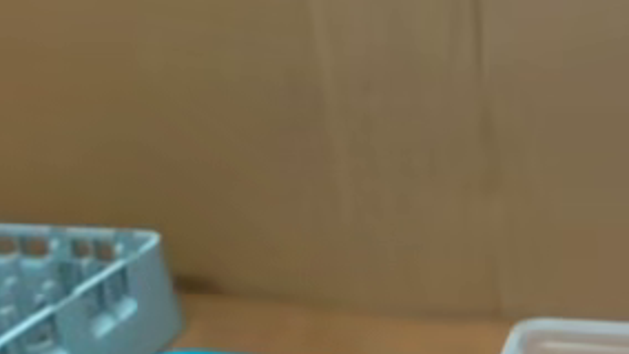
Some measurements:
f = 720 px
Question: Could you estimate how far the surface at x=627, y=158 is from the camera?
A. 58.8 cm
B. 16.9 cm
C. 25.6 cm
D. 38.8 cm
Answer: A. 58.8 cm

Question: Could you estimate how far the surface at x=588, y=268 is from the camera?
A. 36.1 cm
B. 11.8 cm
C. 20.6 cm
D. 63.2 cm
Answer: D. 63.2 cm

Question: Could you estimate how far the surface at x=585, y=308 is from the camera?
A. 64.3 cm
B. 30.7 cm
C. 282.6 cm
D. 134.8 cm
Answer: A. 64.3 cm

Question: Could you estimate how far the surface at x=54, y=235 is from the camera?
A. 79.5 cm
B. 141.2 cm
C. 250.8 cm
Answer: A. 79.5 cm

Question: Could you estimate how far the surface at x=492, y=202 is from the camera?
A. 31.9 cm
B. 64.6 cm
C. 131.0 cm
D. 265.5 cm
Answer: B. 64.6 cm

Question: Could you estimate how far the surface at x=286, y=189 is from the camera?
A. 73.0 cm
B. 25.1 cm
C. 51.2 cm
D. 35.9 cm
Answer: A. 73.0 cm

